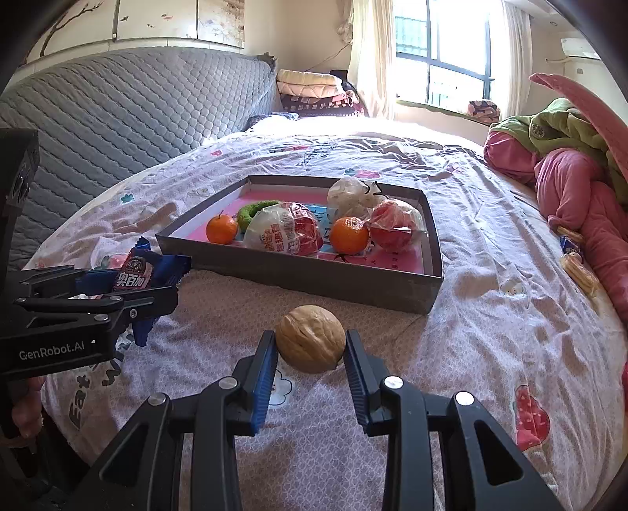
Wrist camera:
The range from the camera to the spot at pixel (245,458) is 4 in.
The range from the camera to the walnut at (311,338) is 4 in.
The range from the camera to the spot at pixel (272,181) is 16 in.
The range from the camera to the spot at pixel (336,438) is 5 in.
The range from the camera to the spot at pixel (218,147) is 28 in.
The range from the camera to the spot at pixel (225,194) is 14 in.
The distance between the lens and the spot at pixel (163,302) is 5 in.
